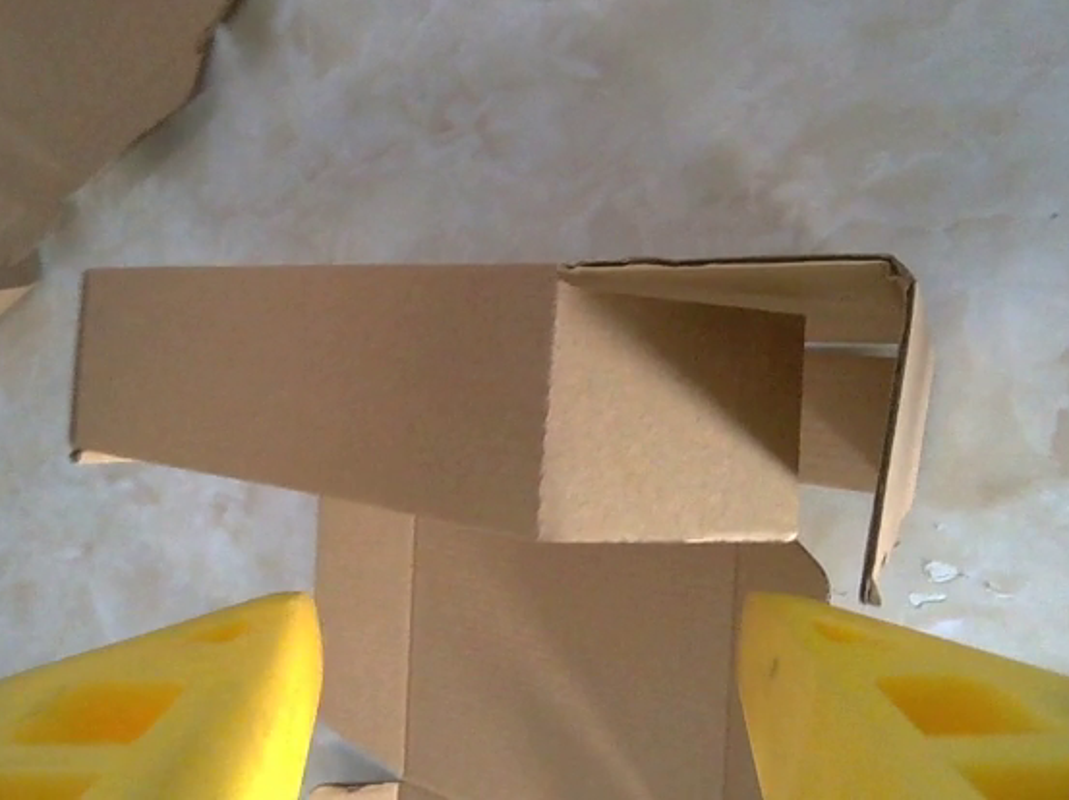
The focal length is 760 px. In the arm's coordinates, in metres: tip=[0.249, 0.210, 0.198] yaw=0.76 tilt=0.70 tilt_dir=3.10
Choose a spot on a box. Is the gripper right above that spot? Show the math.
Box: pixel (557, 460)
Where the gripper would land: (678, 543)
Offset right in the image ≈ -0.015 m
Offset up in the image ≈ 0.017 m
Image right, in the arm's axes = (cos(yaw), sin(yaw)) = (cos(0.76), sin(0.76)) = (0.725, 0.689)
Image up, in the arm's axes = (-sin(yaw), cos(yaw)) = (-0.689, 0.725)
Move = offset right · image right + offset up · image up = -0.015 · (0.725, 0.689) + 0.017 · (-0.689, 0.725) = (-0.023, 0.002) m
Target = tip + move = (0.249, 0.210) + (-0.023, 0.002) = (0.226, 0.212) m
Length of the move = √((-0.023)² + 0.002²) = 0.023 m
Lined up (within 0.02 m)? 0.023 ≥ 0.02, so no
